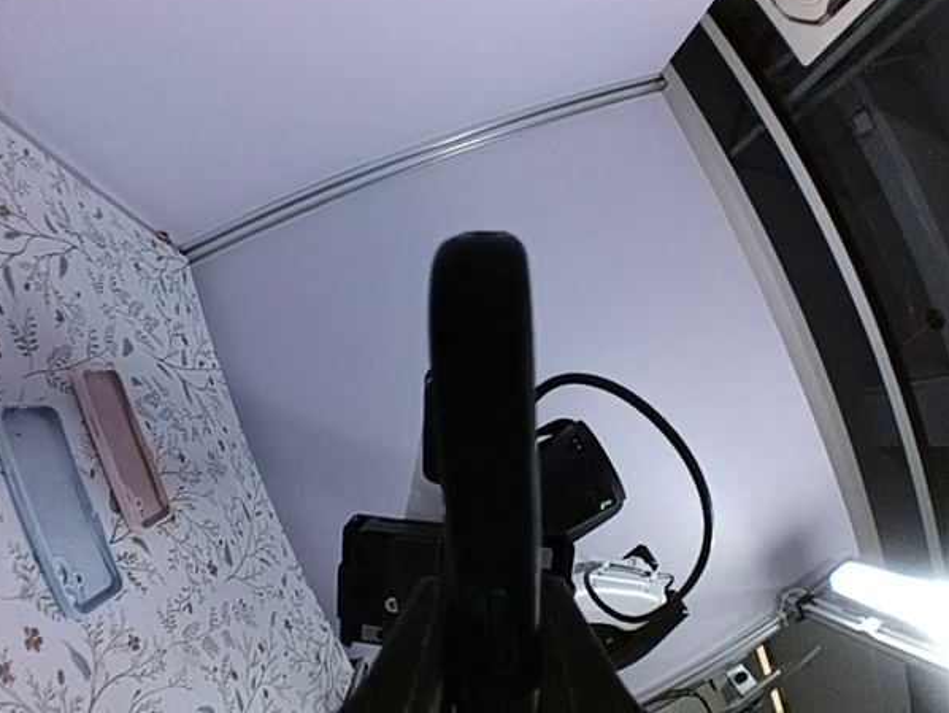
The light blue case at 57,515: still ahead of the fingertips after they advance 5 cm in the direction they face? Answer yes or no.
Yes

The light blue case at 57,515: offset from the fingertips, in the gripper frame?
Left: 30.2 cm / down: 15.1 cm / forward: 12.9 cm

